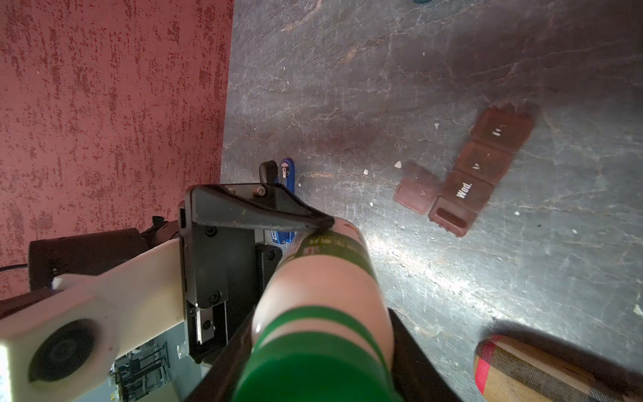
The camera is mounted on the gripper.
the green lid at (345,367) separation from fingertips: 4.6 cm
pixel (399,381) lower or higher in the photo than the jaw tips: lower
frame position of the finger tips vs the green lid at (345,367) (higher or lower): higher
